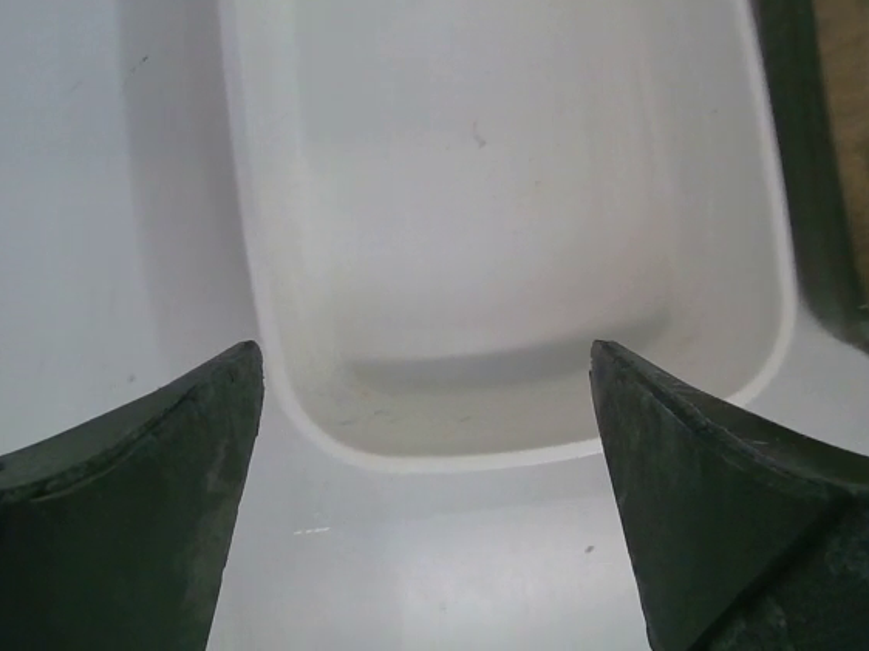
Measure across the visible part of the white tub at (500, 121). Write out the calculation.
True size ~ 27.6 cm
Edge pixels: (241, 200), (772, 143)
Size in the image = sqrt((772 - 241)**2 + (200 - 143)**2) = 534 px
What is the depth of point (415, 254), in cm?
37.3
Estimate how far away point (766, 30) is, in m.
0.391
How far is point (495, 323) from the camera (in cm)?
37.4
